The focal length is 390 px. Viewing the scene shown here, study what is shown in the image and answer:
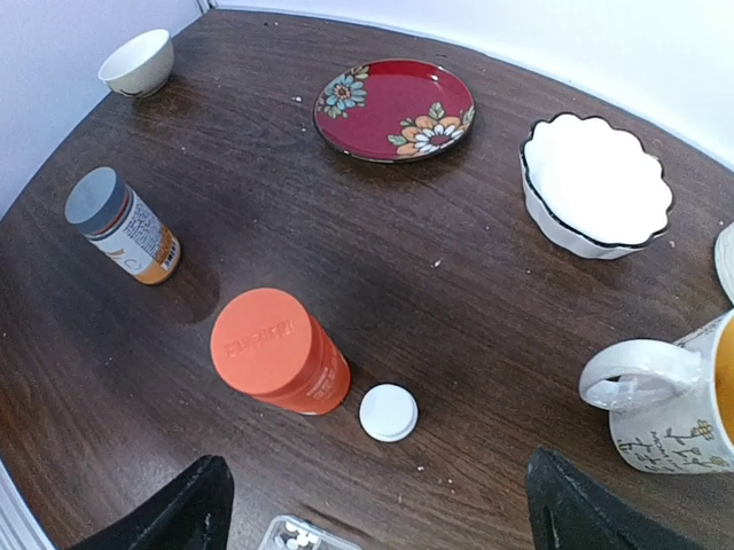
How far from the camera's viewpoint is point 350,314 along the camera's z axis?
28.7 cm

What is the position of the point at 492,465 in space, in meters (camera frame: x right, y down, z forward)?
(0.080, 0.129, 0.230)

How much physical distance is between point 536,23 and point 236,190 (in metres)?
0.385

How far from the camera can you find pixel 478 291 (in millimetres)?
286

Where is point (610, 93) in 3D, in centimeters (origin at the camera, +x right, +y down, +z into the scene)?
(29.0, -21.8, 37.8)

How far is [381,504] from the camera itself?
22.6cm

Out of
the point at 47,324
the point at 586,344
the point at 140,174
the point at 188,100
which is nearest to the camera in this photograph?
the point at 586,344

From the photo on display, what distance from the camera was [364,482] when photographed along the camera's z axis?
0.767ft

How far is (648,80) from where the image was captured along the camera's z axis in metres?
0.333

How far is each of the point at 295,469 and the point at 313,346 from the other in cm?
12.6

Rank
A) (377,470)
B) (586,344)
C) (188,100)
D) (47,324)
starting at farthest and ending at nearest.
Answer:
(188,100)
(47,324)
(586,344)
(377,470)

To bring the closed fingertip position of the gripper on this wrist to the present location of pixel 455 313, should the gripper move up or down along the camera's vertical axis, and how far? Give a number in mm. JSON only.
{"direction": "up", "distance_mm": 24}

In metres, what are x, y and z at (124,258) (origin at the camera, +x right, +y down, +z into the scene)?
(-0.198, -0.011, 0.268)

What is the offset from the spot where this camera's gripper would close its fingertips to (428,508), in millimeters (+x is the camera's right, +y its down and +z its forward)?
(35, 101, 130)

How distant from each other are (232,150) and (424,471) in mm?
348

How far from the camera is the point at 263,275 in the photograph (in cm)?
30.8

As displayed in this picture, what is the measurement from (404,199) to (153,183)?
0.897ft

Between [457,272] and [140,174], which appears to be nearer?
[457,272]

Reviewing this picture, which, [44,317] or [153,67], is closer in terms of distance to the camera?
[44,317]

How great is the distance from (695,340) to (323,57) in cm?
47.8

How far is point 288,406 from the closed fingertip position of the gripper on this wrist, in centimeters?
12.1

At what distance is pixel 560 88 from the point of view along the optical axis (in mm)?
384

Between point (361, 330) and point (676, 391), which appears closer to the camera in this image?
point (676, 391)

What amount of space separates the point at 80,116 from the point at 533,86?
27.67 inches

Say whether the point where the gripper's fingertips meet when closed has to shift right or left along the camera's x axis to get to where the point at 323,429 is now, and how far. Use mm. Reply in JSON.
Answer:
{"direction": "left", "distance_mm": 35}

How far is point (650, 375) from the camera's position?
15.1 cm

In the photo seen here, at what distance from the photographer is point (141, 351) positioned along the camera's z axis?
289 millimetres
